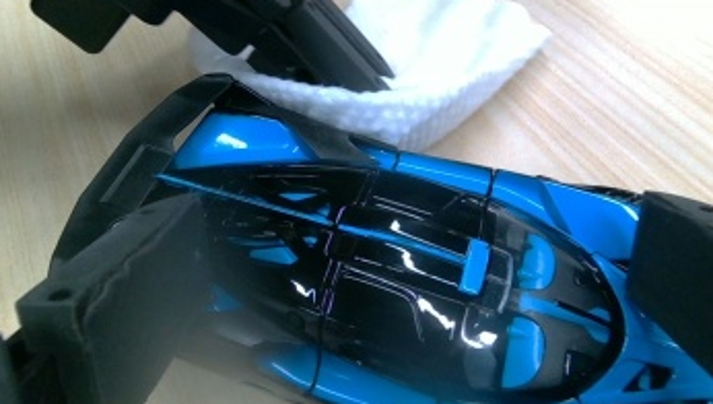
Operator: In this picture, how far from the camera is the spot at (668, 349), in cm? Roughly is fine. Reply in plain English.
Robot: Along the camera's viewing axis, the spot at (668, 349) is 9 cm out.
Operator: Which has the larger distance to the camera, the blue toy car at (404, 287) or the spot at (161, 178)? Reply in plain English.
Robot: Between the blue toy car at (404, 287) and the spot at (161, 178), the greater distance from the camera belongs to the spot at (161, 178).
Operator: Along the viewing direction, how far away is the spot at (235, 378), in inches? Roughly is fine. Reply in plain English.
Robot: The spot at (235, 378) appears at a camera distance of 4 in.
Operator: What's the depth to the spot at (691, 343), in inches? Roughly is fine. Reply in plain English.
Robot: Seen from the camera, the spot at (691, 343) lies at a depth of 3 in.
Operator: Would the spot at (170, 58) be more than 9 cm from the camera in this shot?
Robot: Yes.
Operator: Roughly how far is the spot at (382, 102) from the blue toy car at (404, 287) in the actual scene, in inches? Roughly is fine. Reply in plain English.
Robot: In the real scene, the spot at (382, 102) and the blue toy car at (404, 287) are separated by 2 in, point to point.
